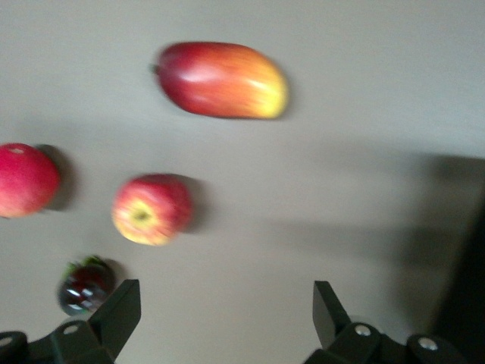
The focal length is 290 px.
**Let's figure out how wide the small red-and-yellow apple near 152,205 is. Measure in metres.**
0.074 m

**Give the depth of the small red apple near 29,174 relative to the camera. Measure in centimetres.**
29.8 cm

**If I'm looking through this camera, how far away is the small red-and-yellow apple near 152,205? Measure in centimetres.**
26.8 cm

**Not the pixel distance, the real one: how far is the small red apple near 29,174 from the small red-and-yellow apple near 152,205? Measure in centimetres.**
14.3 cm

